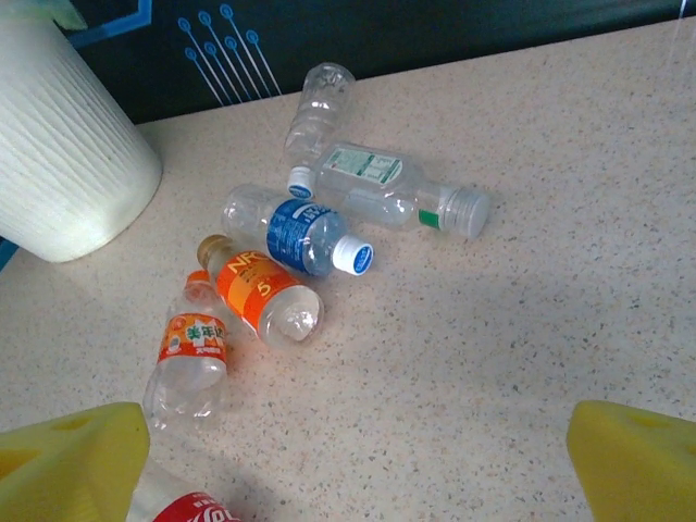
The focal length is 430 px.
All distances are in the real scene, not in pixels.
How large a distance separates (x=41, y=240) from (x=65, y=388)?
0.205m

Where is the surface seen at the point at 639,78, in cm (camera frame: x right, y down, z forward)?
(28.4, -18.2, 41.2)

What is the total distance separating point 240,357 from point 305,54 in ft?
1.407

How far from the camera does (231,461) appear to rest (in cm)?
32.9

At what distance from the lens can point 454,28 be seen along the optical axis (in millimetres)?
517

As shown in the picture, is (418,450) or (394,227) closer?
(418,450)

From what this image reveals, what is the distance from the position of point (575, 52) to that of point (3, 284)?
0.796m

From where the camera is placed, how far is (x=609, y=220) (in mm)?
338

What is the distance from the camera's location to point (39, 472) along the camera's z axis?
64 mm

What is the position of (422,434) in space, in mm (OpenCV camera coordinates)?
(50, 117, 293)

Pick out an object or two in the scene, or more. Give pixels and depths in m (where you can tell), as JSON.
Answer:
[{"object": "blue-label bottle", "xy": [299, 231], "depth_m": 0.362}, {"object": "clear bottle", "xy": [318, 100]}, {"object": "smaller orange bottle", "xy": [194, 350], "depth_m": 0.341}, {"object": "green-and-white bottle", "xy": [381, 183], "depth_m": 0.366}, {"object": "larger orange bottle", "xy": [262, 291], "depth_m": 0.334}]

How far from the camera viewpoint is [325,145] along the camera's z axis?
45.4 centimetres

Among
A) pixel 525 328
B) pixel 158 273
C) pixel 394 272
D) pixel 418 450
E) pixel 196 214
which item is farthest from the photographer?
pixel 196 214

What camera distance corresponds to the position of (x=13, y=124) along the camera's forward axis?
16.92 inches

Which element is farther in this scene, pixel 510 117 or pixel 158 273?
pixel 158 273

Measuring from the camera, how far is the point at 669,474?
6.5cm

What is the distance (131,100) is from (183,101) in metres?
0.103

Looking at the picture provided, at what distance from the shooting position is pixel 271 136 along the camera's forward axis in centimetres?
57.9
